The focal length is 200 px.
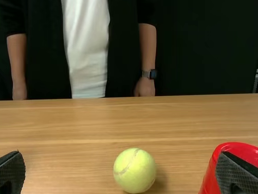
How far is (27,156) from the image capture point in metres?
0.393

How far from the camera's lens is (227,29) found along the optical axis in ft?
2.837

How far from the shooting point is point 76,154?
1.300 feet

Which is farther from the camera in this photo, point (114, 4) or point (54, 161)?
point (114, 4)

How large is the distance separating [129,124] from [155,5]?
1.586 ft

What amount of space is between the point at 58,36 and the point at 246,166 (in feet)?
2.095

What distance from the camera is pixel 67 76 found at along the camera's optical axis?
67.0cm

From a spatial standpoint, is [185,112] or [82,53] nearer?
[185,112]

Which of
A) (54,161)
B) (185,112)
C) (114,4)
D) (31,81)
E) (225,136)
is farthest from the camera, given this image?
(31,81)

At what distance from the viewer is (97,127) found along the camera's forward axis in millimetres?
486

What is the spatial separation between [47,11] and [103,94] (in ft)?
1.054

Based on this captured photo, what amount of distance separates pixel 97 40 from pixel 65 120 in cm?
27.6

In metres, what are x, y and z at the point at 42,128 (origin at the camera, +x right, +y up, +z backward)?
(-0.213, -0.079, -0.486)

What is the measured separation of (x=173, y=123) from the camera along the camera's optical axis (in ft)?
1.638

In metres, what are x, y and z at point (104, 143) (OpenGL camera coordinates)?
(-0.052, -0.100, -0.429)

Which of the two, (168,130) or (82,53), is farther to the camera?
(82,53)

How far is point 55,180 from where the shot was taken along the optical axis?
13.20 inches

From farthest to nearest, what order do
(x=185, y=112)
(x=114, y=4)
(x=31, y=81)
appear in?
1. (x=31, y=81)
2. (x=114, y=4)
3. (x=185, y=112)

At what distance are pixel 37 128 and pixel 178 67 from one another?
651mm

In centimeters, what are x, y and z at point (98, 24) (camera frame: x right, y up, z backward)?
(-9.6, 22.7, -61.5)

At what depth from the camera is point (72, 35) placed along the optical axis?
0.616 metres

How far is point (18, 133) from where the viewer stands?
0.469 metres

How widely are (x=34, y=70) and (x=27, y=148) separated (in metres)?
0.336
